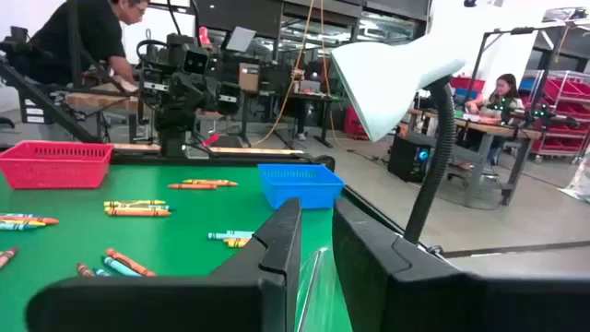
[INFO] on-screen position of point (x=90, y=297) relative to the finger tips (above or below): below
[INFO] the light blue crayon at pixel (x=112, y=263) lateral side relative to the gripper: left
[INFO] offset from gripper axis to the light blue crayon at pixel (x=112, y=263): left: 0.223 metres / down: 0.177 metres
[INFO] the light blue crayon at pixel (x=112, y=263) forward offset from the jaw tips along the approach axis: 0.190 metres
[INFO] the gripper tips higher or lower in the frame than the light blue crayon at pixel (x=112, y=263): higher
